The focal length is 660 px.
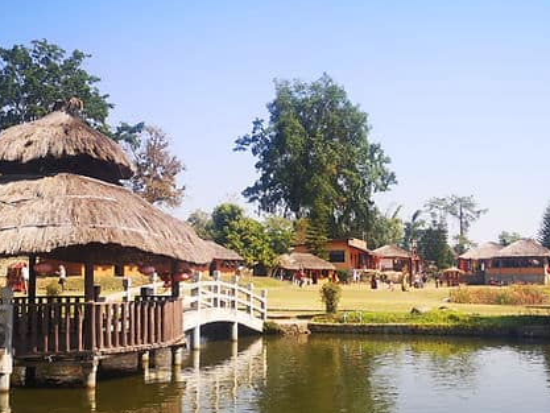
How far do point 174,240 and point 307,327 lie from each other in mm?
14626

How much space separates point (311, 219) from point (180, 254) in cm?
4965

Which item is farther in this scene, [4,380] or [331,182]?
[331,182]

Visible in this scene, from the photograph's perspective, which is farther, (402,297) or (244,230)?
(244,230)

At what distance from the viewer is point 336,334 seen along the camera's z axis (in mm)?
30898

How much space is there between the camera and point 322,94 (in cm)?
7213

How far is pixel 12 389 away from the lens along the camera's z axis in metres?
16.9

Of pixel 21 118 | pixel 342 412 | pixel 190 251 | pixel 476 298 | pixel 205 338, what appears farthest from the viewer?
pixel 21 118

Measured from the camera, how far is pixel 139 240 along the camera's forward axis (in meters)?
16.2

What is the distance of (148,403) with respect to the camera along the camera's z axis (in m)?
15.7

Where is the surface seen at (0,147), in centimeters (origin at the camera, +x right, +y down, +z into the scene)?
(-700, -149, 1821)

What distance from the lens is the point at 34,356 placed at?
52.4 ft

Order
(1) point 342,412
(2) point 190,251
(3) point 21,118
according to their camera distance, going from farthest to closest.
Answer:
(3) point 21,118, (2) point 190,251, (1) point 342,412

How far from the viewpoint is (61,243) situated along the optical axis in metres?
15.2

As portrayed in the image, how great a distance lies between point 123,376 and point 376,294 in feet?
98.7

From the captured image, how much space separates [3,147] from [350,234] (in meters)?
56.8

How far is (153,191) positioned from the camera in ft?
208

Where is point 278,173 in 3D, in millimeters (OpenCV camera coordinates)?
(500, -3366, 69222)

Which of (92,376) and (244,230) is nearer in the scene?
(92,376)

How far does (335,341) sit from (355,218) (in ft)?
146

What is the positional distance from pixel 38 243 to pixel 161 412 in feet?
15.1

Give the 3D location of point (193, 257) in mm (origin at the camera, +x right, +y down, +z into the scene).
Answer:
(-2191, 1414, 18387)

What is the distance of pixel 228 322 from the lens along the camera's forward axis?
30.4 meters
